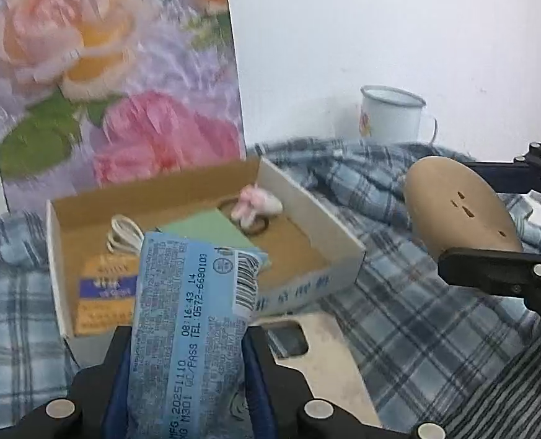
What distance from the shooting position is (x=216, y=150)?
18.12 inches

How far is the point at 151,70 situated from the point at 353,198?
0.883ft

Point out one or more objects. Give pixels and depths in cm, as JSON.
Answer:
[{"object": "beige phone case", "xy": [338, 366], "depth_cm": 24.5}, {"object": "floral board", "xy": [109, 69], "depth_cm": 37.1}, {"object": "blue tissue packet", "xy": [193, 353], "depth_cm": 9.6}, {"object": "open cardboard box", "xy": [338, 242], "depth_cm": 34.0}]

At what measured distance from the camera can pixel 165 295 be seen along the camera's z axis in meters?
0.103

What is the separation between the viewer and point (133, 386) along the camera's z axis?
90 mm

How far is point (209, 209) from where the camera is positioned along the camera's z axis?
0.405 metres

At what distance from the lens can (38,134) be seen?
0.353m

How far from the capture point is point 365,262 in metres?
0.361

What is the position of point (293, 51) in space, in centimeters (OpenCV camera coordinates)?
(4.4, -25.4, 54.0)

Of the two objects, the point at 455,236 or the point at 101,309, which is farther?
the point at 101,309

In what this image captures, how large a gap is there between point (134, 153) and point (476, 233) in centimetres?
36.3

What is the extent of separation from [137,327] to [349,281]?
0.250 m

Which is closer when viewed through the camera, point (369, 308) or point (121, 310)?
point (121, 310)

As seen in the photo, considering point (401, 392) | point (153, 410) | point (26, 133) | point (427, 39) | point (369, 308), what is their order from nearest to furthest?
point (153, 410) < point (401, 392) < point (369, 308) < point (26, 133) < point (427, 39)

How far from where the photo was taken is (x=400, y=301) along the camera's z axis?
319mm

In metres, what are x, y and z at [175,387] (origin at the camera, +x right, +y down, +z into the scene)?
(-0.023, 0.044, 0.091)

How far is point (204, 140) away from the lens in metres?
0.448

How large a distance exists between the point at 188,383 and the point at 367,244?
31.6 centimetres
